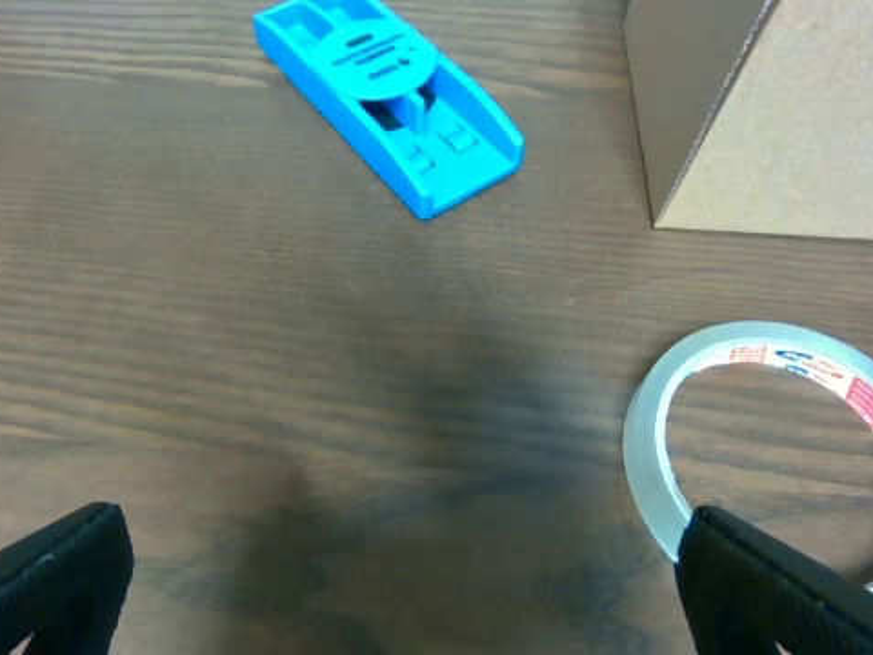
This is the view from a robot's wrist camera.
Q: How far must the end effector travel sideways and vertically to aim directly at the box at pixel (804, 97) (cm)? Answer in JSON. Use signs: + is right and up.
A: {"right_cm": 12.0, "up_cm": 5.8}
Q: Is the tape roll inside 40 centimeters of the manipulator's finger tips? Answer in JSON.
A: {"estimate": true}
Q: How much more forward travel do the fingers need to be level with the box (cm)? Answer in JSON.
A: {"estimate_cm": 11.5}
